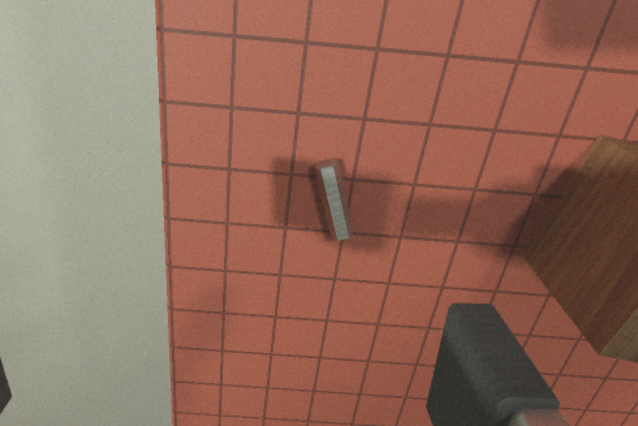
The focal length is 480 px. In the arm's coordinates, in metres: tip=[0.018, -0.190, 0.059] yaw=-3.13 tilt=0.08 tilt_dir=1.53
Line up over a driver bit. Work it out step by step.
Driver bit: at (333, 198)
Spot straight below the gripper: (249, 149)
Gap right in the picture ≈ 0.033 m
Gap up in the picture ≈ -0.016 m
Picture right, in the arm's axes = (cos(yaw), sin(yaw)) = (cos(-3.13), sin(-3.13)) = (-1.000, -0.012)
Picture up, in the arm's axes = (-sin(yaw), cos(yaw)) = (0.012, -1.000)
Move = gap right * picture right + gap up * picture up = 0.033 * (-1.000, -0.012) + (-0.016) * (0.012, -1.000) = (-0.033, 0.016) m
Target = tip + move = (0.018, -0.190) + (-0.033, 0.016) = (-0.015, -0.174) m
Length of the move = sqrt((-0.033)^2 + 0.016^2) = 0.037 m
Lined up before moving (within 0.02 m)? 0.037 >= 0.02, so no
